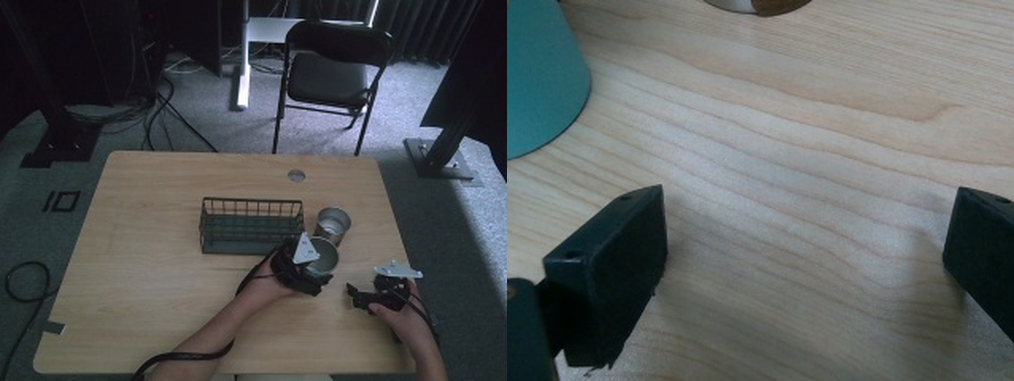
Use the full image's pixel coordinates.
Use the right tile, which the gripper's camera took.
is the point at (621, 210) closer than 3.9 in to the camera yes
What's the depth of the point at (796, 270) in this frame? Approximately 10.1 cm.
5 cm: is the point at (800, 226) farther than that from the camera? yes
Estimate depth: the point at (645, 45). Around 14.5 cm.
